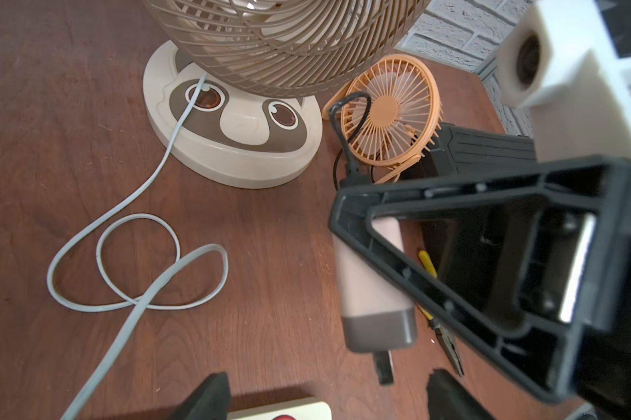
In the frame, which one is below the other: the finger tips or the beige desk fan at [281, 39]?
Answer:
The finger tips.
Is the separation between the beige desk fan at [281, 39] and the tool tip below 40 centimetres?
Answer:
Yes.
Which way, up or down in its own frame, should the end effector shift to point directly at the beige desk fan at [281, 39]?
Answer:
Up.
